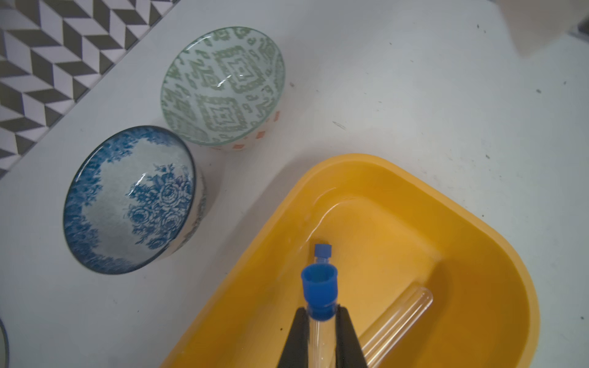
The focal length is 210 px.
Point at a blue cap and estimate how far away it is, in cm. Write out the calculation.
Position in the image: (320, 274)
Endpoints: (303, 292), (337, 291)
Size in the image = √((337 - 303)² + (292 - 291)²) = 34 px
Real size ≈ 1.3 cm
Depth = focal length × real size / size in the image = 210 × 1.3 / 34 = 8.0 cm
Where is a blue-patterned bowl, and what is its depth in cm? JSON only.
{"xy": [133, 211], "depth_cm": 20.4}
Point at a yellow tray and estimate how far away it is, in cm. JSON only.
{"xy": [402, 235], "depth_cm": 18.1}
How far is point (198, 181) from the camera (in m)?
0.174
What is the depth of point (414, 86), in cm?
22.2
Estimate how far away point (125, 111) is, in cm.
26.4
